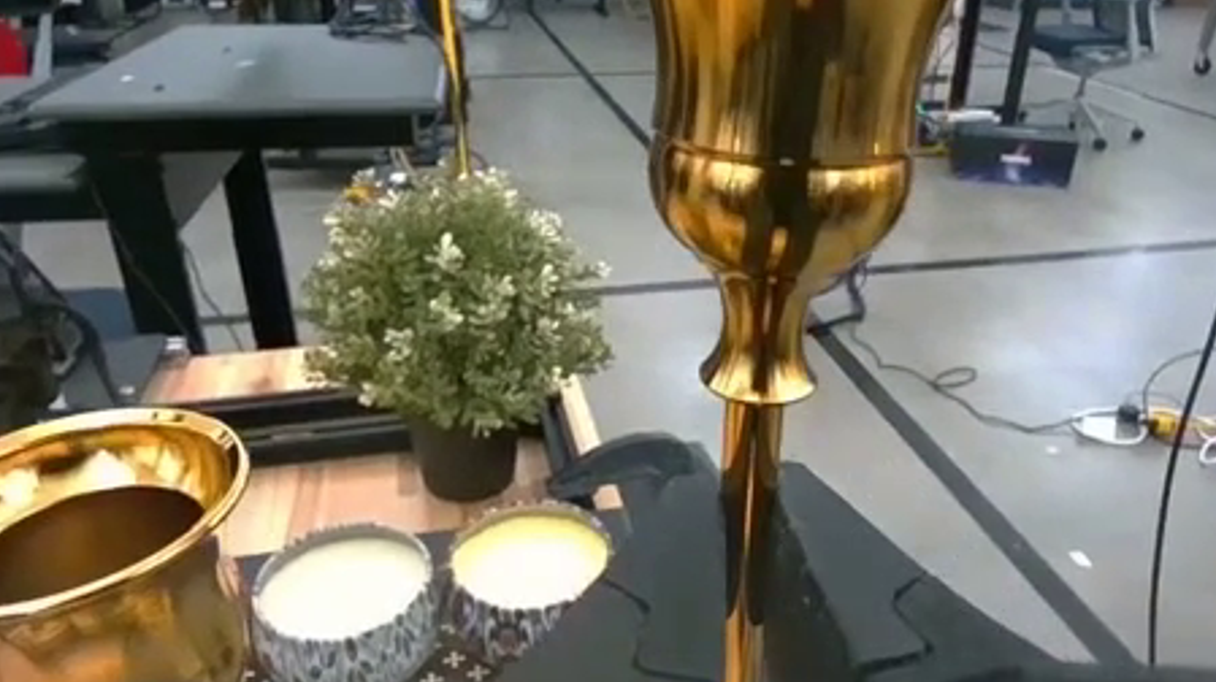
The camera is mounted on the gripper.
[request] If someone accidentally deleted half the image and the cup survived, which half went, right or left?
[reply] left
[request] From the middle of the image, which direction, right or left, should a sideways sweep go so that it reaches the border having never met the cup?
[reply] left
